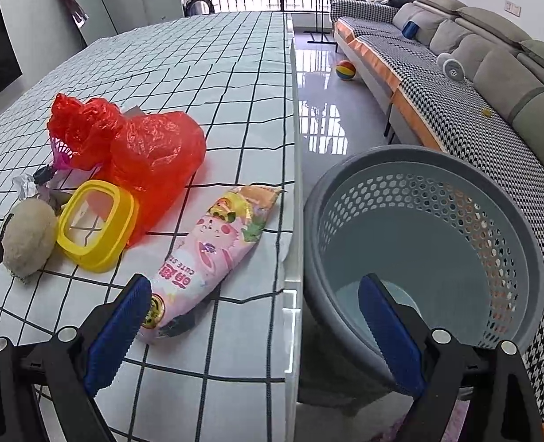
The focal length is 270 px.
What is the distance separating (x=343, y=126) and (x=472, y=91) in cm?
82.8

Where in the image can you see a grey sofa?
(520, 84)

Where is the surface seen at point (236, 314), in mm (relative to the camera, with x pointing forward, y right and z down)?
(147, -20, 53)

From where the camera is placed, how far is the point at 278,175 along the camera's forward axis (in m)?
0.216

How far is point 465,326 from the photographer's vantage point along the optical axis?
270mm

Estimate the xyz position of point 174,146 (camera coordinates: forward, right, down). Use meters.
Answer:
(0.175, -0.067, -0.052)

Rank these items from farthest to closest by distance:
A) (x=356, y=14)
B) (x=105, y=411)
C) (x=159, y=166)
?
(x=356, y=14) > (x=159, y=166) > (x=105, y=411)

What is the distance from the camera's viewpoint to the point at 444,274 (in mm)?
331

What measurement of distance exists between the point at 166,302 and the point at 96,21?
2.437m

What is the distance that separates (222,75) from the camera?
1.162 feet

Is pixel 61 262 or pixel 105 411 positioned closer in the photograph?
pixel 105 411

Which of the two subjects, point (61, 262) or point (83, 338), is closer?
point (83, 338)

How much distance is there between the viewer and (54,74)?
56.7 cm

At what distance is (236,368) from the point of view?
0.127m

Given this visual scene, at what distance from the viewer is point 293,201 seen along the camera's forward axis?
0.193 m

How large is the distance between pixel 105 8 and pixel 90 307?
2575 mm

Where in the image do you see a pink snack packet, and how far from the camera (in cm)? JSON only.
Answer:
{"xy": [209, 257], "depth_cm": 14.6}

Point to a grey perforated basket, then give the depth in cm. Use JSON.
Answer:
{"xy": [431, 191], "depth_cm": 30.6}

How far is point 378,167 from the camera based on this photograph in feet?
0.964

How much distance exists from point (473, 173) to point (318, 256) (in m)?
0.228
